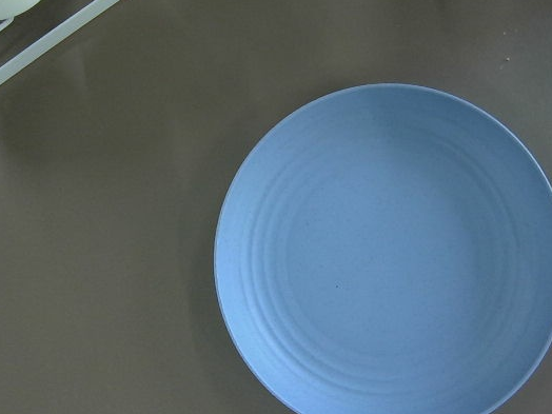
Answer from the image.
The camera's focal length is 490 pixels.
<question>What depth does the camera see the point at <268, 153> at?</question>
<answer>About 32.5 centimeters.</answer>
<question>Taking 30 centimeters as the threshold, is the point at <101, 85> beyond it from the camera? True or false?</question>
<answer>True.</answer>
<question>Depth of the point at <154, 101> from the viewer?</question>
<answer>About 35.8 centimeters.</answer>
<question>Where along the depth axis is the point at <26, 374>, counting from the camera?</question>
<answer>About 34.1 centimeters.</answer>
